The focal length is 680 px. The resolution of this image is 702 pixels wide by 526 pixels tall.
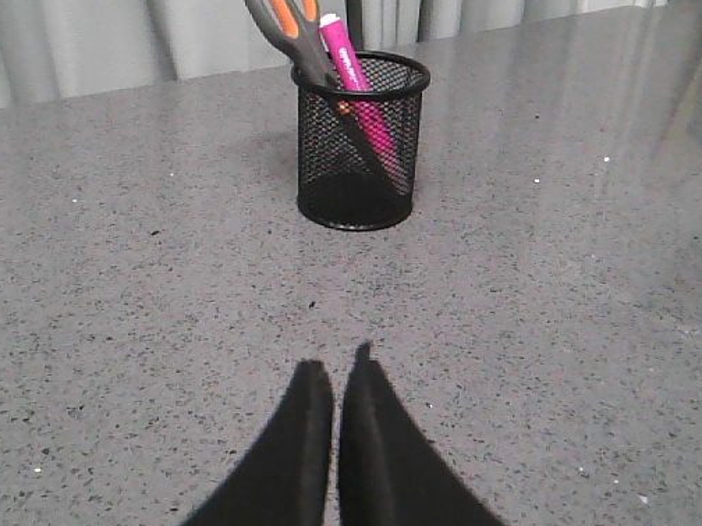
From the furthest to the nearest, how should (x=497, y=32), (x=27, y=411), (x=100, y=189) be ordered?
(x=497, y=32)
(x=100, y=189)
(x=27, y=411)

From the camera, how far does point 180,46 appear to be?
0.662 m

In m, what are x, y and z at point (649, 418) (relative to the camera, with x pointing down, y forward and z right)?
(0.070, 0.320, 0.135)

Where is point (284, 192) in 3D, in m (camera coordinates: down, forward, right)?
(-0.050, 0.482, -0.047)

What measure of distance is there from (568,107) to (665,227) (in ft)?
0.730

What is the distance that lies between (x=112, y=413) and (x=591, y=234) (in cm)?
31.1

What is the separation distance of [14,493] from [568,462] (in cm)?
22.2

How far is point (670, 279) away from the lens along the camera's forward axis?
16.27 inches

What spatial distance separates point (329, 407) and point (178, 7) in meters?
0.626

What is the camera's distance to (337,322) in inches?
14.40

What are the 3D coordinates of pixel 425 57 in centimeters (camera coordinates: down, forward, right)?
(-23.1, 76.0, 8.4)

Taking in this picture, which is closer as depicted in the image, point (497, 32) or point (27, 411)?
point (27, 411)

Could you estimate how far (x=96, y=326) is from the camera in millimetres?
355

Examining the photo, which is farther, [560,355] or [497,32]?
[497,32]

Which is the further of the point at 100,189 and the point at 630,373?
the point at 100,189

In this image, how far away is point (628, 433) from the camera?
12.31 inches

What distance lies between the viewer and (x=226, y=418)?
1.009ft

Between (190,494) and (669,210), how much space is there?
375 mm

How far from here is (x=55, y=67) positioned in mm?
602

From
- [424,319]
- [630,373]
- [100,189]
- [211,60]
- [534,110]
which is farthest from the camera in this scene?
[211,60]

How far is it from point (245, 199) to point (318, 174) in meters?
0.064

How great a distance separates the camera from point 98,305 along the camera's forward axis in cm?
36.9

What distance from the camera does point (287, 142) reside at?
1.822ft
